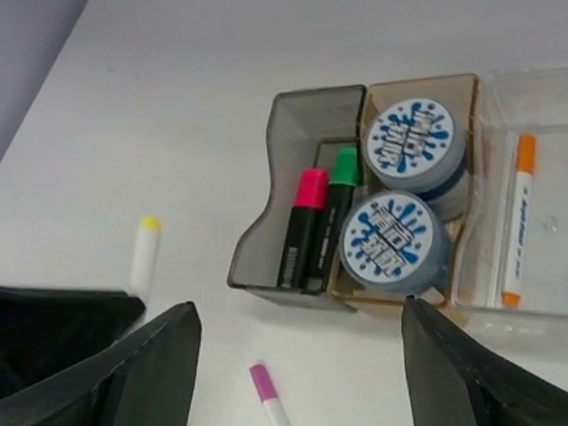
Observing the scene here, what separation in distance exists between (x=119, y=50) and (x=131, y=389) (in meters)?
0.690

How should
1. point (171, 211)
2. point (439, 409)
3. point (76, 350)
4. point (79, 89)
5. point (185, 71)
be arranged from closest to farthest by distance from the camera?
point (439, 409), point (76, 350), point (171, 211), point (185, 71), point (79, 89)

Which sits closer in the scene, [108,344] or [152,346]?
[152,346]

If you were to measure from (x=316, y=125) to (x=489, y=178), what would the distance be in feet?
0.501

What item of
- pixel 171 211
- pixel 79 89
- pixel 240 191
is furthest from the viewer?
pixel 79 89

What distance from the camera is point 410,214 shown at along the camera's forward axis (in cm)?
34.2

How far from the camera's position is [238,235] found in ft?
1.654

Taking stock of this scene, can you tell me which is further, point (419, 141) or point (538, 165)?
point (538, 165)

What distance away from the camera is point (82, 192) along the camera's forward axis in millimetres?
645

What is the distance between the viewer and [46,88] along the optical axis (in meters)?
0.778

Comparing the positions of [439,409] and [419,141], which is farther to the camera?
[419,141]

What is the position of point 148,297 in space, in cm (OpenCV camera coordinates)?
(-12.5, 7.9, 52.9)

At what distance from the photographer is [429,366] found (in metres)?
0.109

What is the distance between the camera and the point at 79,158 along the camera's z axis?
26.52 inches

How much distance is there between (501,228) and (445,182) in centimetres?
5.4

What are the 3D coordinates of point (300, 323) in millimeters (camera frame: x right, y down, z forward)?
(13, 86, 436)

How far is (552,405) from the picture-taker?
0.245 ft

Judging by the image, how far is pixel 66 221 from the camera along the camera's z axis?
63.9 centimetres

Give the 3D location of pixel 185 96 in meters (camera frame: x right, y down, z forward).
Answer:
(-0.104, -0.123, 0.620)

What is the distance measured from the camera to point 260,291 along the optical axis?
15.57 inches

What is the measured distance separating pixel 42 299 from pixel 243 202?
24.8 cm

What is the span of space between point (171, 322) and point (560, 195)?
1.063ft

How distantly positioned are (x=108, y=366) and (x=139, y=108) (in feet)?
1.928
